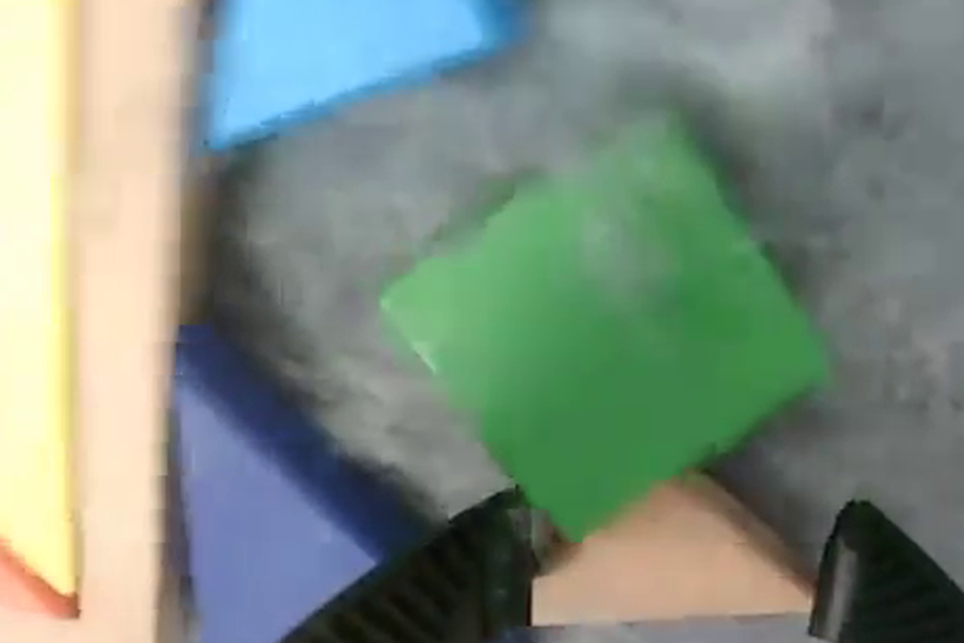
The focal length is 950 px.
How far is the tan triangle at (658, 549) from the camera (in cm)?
11.7
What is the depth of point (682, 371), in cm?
10.0
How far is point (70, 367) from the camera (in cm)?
10.7
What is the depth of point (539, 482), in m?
0.108
